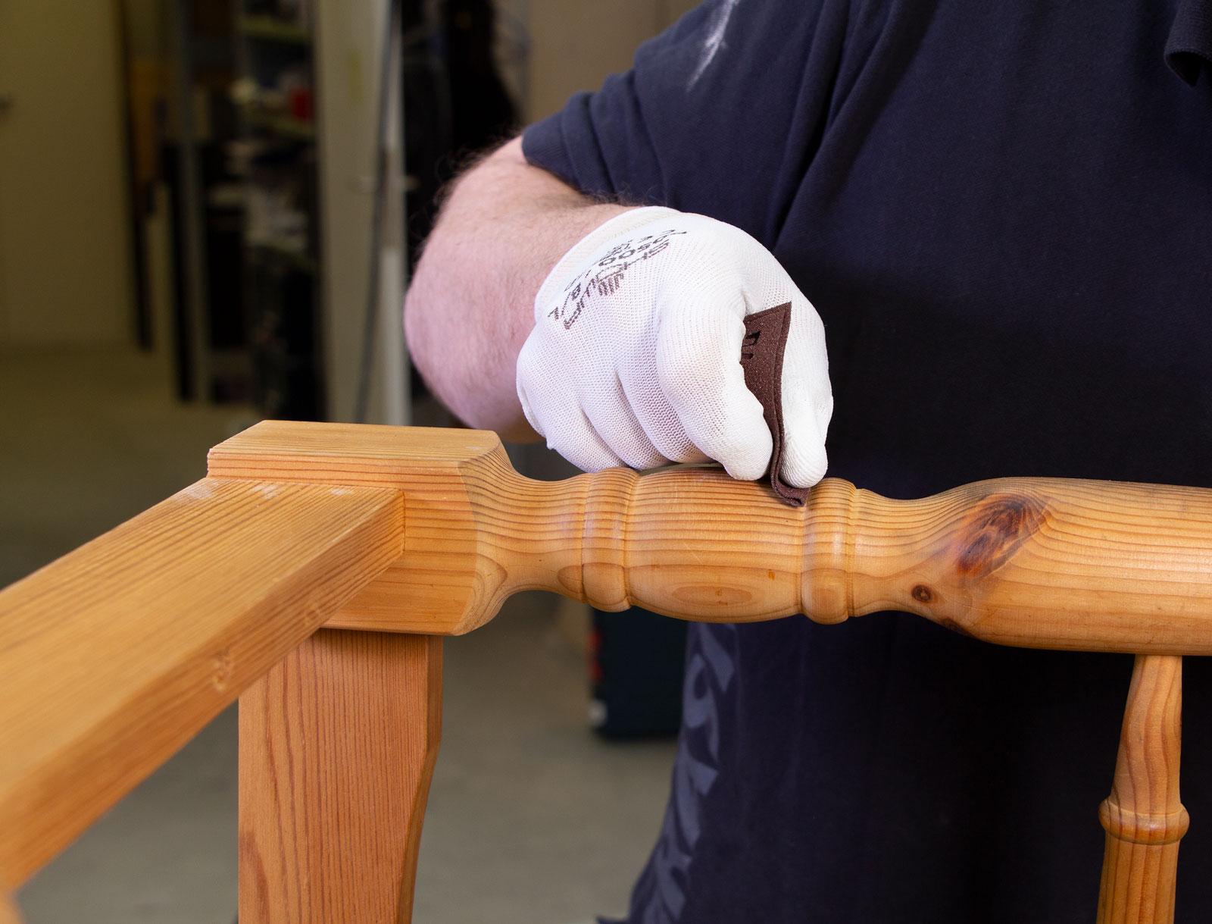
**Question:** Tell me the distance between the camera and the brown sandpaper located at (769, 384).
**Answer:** 25.5 in

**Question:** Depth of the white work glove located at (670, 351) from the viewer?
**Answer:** 25.2 in

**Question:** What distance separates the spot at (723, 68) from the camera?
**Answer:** 35.6 in

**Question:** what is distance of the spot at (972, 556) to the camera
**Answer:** 24.2 in

